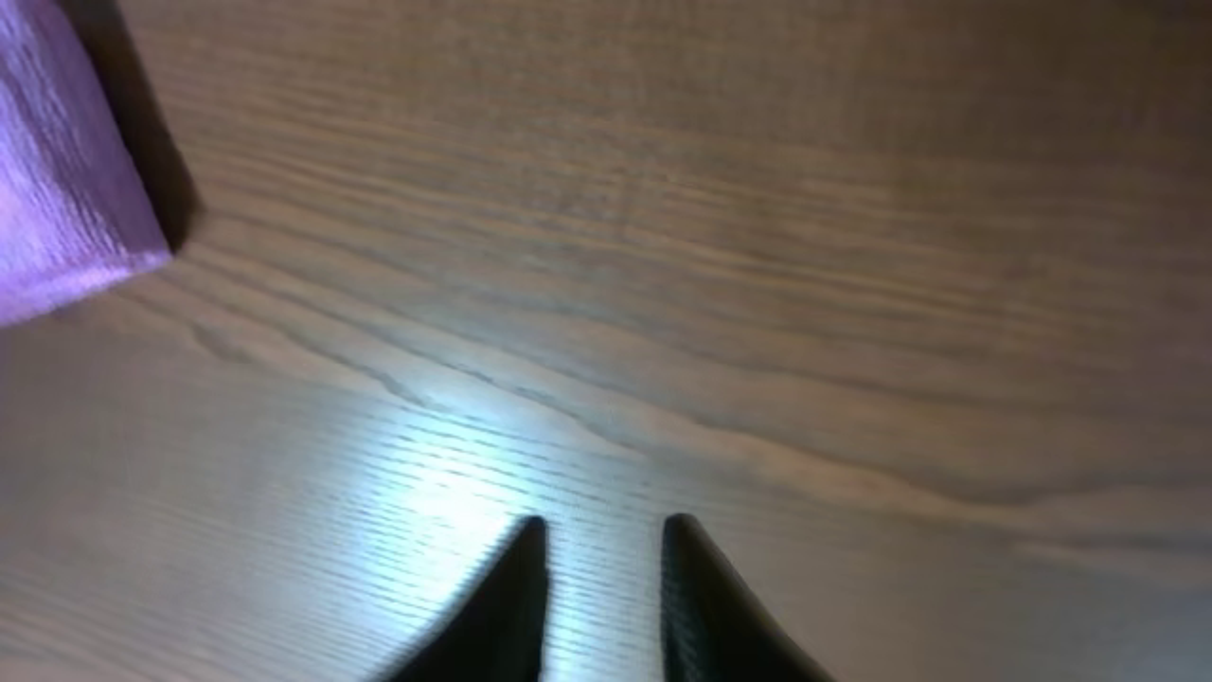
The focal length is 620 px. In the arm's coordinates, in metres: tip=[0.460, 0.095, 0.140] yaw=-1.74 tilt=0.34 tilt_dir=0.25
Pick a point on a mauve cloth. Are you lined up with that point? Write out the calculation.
Mauve cloth: at (82, 237)
Going straight down, the gripper lands at: (656, 385)
Gap right in the picture: about -0.215 m
Gap up in the picture: about 0.056 m
Picture right, in the arm's axes = (cos(yaw), sin(yaw)) = (cos(-1.74), sin(-1.74)) = (-0.168, -0.986)
Picture up, in the arm's axes = (-sin(yaw), cos(yaw)) = (0.986, -0.168)
Move = gap right * picture right + gap up * picture up = -0.215 * (-0.168, -0.986) + 0.056 * (0.986, -0.168) = (0.091, 0.203) m
New position = tip + move = (0.460, 0.095) + (0.091, 0.203) = (0.551, 0.298) m
Length of the move = sqrt(0.091^2 + 0.203^2) = 0.222 m
Lined up (within 0.02 m)? 0.222 >= 0.02, so no
